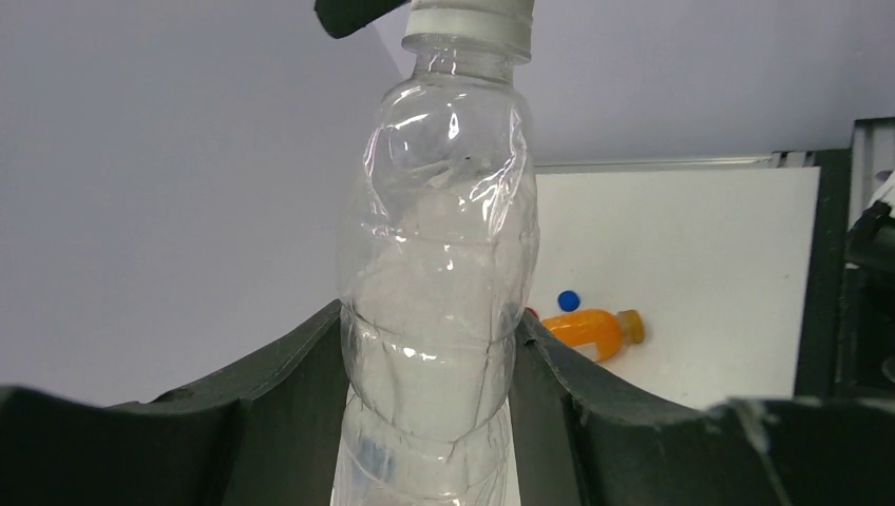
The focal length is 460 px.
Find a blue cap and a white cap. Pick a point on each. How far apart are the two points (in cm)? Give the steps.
Blue cap: at (573, 297), depth: about 64.9 cm
White cap: at (492, 21), depth: about 9.8 cm
Gap in the image plane: about 20.3 cm
Depth gap = 64.9 - 9.8 = 55.1 cm
Straight-line distance = sqrt(gap in the image plane^2 + depth gap^2) = sqrt(20.3^2 + 55.1^2) = 58.7 cm
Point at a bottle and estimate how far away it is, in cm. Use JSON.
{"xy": [439, 231], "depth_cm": 10.1}
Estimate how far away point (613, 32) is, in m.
0.69
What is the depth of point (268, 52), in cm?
72.4
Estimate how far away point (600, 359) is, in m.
0.56
